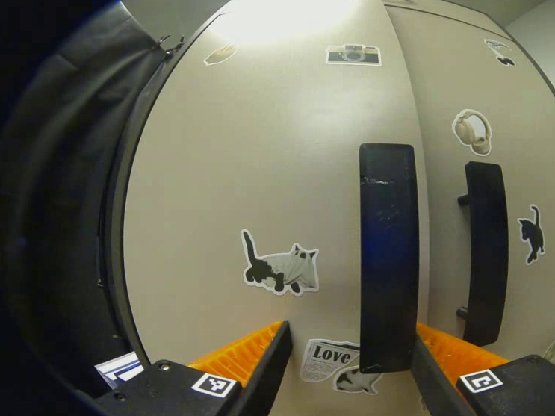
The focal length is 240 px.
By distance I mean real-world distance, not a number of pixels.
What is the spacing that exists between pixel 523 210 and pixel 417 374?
0.178 meters

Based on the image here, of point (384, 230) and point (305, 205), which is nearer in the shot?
point (384, 230)

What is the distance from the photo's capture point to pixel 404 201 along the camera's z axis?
0.106 meters

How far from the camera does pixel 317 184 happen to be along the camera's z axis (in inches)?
6.38

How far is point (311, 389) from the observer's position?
0.133 metres

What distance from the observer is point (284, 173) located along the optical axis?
0.170 metres

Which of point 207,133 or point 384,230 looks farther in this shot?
point 207,133

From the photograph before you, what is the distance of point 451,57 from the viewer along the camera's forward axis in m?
0.169

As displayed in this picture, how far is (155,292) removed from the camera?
0.597ft

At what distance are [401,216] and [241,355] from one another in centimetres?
11.6

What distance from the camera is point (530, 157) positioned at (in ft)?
0.409

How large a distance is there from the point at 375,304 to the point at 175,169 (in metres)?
0.193

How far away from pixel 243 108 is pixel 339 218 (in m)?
0.135

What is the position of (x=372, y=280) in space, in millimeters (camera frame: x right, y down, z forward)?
(45, 40, 104)

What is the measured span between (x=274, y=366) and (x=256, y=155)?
0.159 meters

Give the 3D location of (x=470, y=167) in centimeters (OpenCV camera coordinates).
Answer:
(12.1, -3.3, 11.4)

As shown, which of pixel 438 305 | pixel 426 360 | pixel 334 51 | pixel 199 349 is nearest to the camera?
pixel 426 360

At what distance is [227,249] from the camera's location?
0.558 ft

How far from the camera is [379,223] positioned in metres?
0.108

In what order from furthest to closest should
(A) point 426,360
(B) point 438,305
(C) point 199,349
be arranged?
(C) point 199,349 > (B) point 438,305 > (A) point 426,360

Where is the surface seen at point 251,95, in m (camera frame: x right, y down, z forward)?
(-0.030, -0.114, 0.195)

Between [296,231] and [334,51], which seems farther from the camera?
[334,51]

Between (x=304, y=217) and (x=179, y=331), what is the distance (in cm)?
15.5
